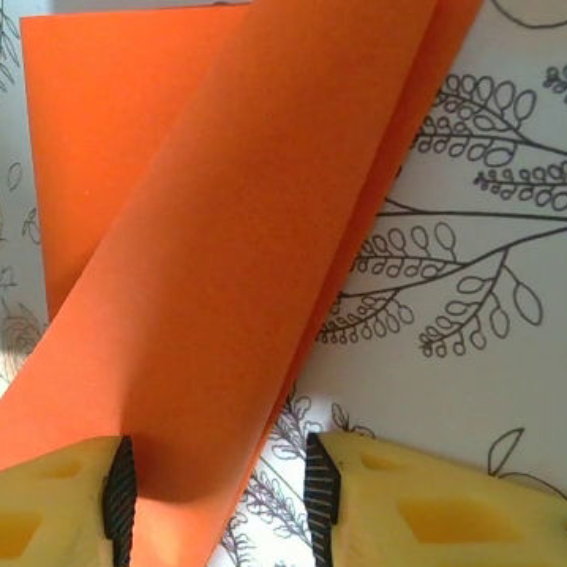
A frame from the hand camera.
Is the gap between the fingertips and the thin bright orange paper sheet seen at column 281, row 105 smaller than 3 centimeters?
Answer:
no
